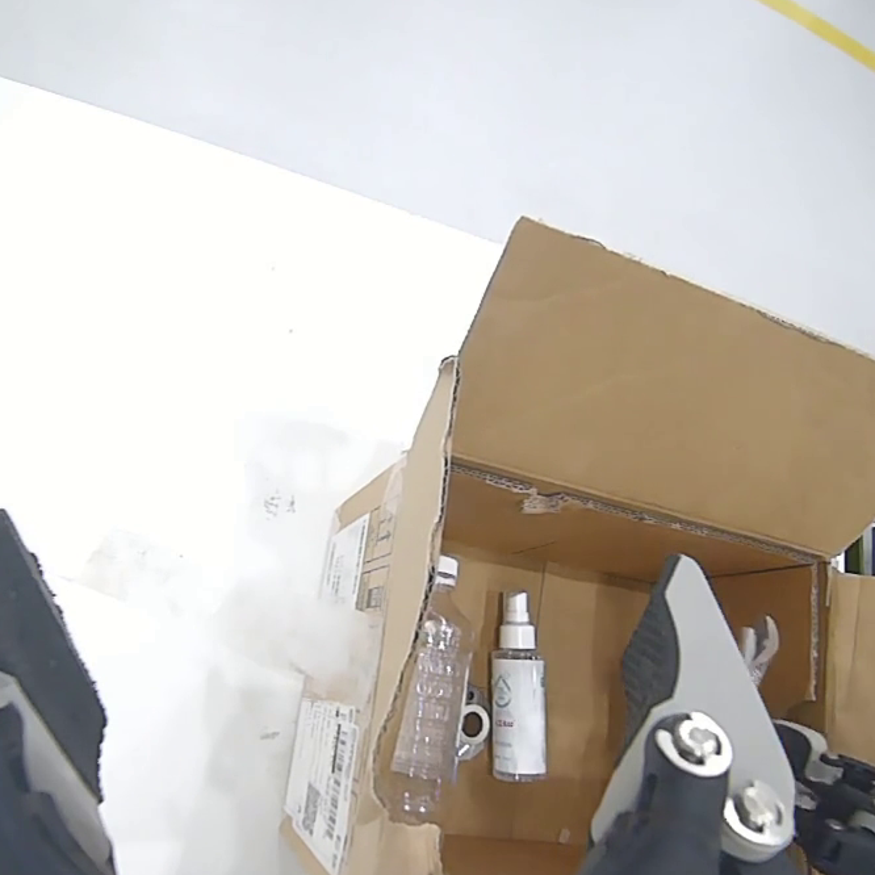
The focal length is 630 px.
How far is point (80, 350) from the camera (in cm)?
44.6
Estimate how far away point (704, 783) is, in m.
0.076
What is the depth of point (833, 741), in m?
0.385
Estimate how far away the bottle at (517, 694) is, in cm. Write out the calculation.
Real size: about 13.7 cm
Endpoints: (515, 593), (520, 781)
Size in pixels = sqrt((520 - 515)^2 + (781 - 593)^2) = 188 px
Distance = focal length * real size / size in pixels = 630 * 13.7 / 188 = 45.9 cm
